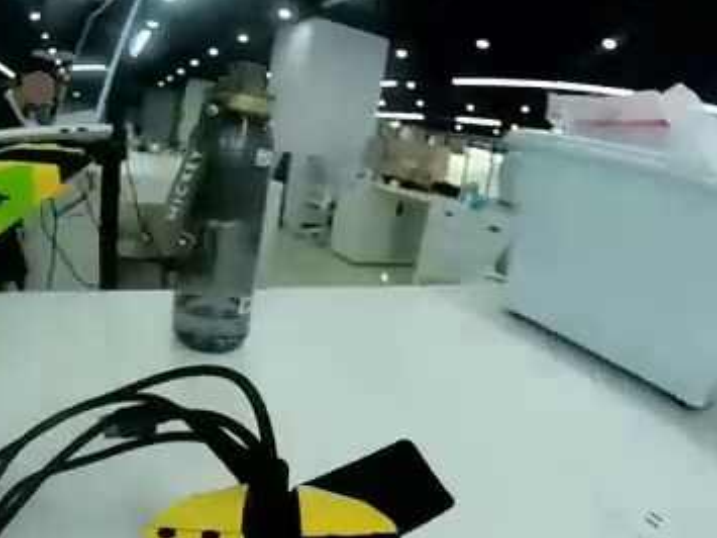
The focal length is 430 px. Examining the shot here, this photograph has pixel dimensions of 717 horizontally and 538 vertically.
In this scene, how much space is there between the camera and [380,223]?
387.8 cm

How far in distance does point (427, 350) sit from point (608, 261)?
27.7cm

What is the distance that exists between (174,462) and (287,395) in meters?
0.12

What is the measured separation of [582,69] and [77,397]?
5.32 metres

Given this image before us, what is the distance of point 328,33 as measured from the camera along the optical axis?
183.29 inches

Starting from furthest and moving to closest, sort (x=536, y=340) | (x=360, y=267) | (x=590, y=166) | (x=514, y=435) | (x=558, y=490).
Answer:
(x=360, y=267)
(x=536, y=340)
(x=590, y=166)
(x=514, y=435)
(x=558, y=490)

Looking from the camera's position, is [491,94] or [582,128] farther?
[491,94]

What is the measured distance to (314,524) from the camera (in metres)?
0.09

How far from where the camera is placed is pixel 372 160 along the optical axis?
162.11 inches

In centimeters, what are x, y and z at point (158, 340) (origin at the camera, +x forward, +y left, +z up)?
(34.9, 17.8, -6.5)

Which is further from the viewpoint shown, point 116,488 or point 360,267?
point 360,267

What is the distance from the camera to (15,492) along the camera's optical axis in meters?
0.14

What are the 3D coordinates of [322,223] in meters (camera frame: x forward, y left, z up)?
(4.835, 0.407, 0.517)

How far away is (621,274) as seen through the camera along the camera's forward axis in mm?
477

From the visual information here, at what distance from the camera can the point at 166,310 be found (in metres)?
0.41

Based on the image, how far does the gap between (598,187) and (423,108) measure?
5.41m

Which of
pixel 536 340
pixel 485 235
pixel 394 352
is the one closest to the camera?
pixel 394 352

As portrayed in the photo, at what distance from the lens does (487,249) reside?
269.5 centimetres

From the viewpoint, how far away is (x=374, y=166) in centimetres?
411.6

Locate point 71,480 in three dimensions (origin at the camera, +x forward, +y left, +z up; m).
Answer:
(0.170, 0.149, -0.115)

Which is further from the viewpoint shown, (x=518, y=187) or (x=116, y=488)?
(x=518, y=187)

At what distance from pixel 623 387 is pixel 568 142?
31.8 centimetres

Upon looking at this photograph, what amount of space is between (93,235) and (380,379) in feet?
5.05
